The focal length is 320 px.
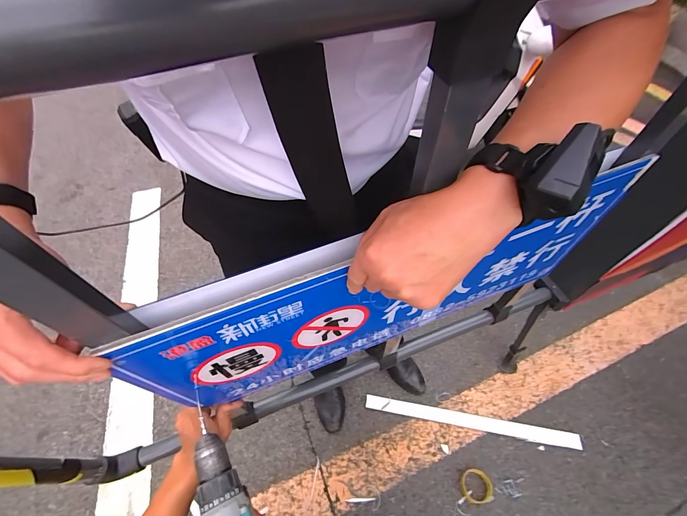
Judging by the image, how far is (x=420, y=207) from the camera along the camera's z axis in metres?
0.28

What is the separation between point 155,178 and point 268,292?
2.05m

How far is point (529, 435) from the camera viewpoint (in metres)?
1.06

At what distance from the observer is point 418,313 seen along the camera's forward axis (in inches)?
21.46

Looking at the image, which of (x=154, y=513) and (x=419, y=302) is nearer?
(x=419, y=302)

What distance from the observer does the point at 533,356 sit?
1.25 m

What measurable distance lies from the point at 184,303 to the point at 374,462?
3.165 feet

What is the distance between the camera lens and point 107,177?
6.580ft

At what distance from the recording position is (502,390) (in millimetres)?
1148

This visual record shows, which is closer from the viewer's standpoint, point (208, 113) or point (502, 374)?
point (208, 113)

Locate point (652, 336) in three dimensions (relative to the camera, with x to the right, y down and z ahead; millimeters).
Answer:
(1203, 306, 1263)

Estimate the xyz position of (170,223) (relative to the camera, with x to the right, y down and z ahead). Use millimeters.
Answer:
(-924, -183, 1734)

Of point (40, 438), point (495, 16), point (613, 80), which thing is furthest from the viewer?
point (40, 438)

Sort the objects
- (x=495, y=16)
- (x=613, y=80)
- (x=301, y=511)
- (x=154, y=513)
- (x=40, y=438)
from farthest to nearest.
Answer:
(x=40, y=438) → (x=301, y=511) → (x=154, y=513) → (x=613, y=80) → (x=495, y=16)

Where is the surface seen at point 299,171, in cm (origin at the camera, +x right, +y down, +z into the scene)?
(-4.4, -8.7, 32.6)

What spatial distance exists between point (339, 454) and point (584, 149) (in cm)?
107.9

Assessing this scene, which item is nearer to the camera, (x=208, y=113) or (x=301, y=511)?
(x=208, y=113)

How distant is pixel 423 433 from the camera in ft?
3.49

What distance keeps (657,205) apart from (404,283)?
72.1 cm

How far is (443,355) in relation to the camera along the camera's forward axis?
1.23 m

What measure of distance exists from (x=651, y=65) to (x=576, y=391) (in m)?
1.19

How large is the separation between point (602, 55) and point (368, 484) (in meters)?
1.13

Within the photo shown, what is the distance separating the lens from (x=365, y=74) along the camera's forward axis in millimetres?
303
